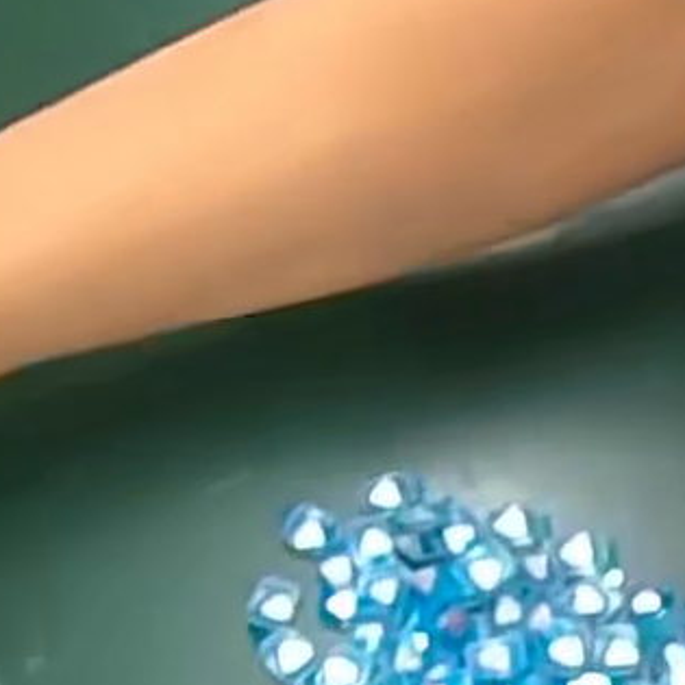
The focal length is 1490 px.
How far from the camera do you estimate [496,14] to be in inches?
11.57

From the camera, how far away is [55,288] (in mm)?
307

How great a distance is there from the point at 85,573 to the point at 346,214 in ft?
0.34

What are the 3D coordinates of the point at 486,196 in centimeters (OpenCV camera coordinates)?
(3.0, -3.0, 31.3)

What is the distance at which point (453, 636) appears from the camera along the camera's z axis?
1.023 feet

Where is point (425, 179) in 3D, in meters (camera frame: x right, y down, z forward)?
(0.017, -0.033, 0.309)

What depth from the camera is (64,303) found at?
12.21 inches

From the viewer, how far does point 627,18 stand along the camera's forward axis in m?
0.30

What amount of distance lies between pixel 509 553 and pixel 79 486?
0.335 ft

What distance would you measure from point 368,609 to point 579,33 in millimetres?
127

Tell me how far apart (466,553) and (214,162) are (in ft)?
0.33

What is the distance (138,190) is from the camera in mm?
301

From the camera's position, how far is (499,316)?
0.38m

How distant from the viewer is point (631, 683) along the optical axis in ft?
1.00

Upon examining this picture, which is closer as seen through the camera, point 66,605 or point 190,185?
point 190,185

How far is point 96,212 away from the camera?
302mm

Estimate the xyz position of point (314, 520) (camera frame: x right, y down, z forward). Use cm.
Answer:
(-0.6, 4.0, 33.4)

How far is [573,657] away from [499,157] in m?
0.10

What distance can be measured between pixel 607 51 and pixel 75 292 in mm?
117
